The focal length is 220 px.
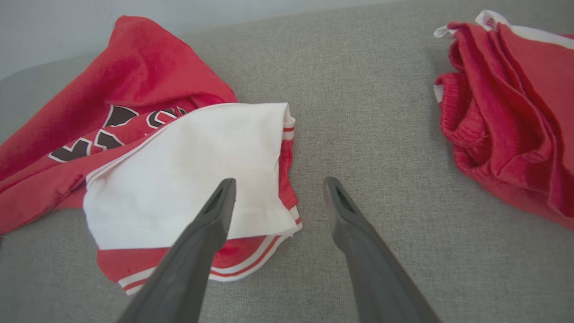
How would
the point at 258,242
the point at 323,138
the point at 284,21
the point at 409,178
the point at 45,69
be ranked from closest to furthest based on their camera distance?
the point at 258,242 < the point at 409,178 < the point at 323,138 < the point at 284,21 < the point at 45,69

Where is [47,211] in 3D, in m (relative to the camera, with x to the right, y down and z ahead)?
(-0.220, 0.047, 0.192)

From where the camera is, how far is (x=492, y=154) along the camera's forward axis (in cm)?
12.8

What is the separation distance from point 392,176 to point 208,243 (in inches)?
5.47

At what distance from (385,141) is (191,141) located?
0.14 meters

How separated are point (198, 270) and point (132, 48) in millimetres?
214

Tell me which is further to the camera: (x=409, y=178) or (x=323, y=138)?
(x=323, y=138)

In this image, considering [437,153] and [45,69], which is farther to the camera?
[45,69]

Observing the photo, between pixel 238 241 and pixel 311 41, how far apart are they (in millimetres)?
219

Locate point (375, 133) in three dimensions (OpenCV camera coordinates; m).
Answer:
(0.073, -0.022, 0.179)

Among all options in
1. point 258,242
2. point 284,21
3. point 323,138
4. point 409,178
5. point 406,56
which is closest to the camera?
point 258,242

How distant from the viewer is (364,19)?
0.25 meters

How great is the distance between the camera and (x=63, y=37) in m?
0.47

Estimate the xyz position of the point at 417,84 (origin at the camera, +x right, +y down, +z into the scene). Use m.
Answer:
(0.117, -0.068, 0.193)

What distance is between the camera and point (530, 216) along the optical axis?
0.14m

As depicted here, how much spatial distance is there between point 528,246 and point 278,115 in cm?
18.2

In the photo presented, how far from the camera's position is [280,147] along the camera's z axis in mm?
150

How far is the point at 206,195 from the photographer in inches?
5.03

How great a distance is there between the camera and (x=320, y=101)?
0.20m

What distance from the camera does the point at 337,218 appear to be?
8.3cm

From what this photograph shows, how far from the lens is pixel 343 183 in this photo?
0.547 ft

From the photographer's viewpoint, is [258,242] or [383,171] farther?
[383,171]

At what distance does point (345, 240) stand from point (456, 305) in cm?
11.4
